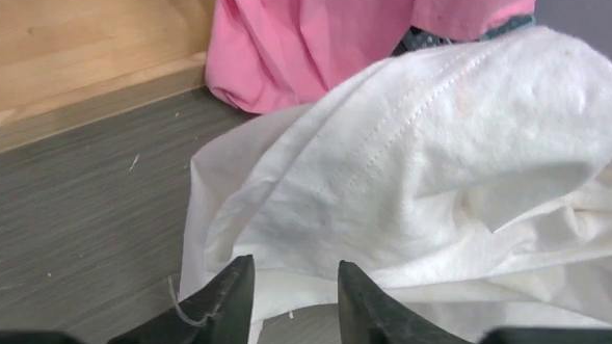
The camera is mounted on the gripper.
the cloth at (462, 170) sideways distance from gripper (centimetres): 5 to the right
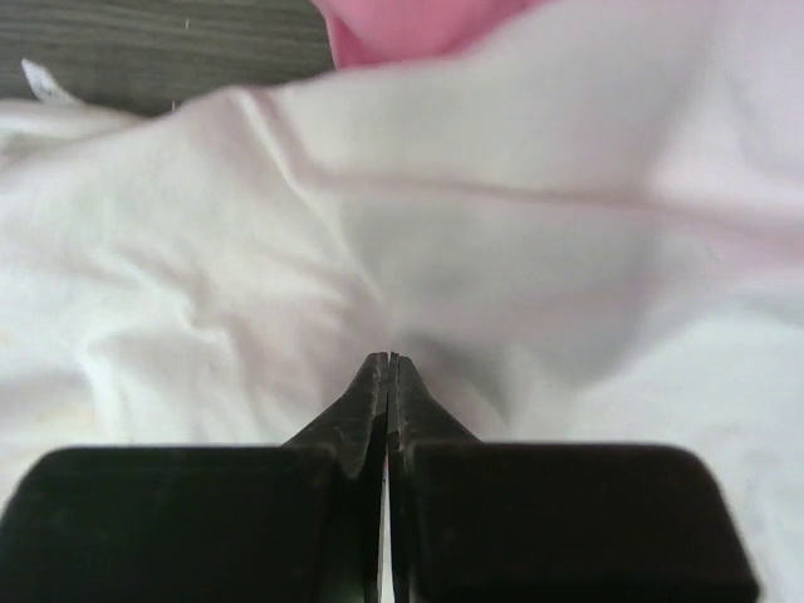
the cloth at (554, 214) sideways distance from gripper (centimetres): 5 to the right
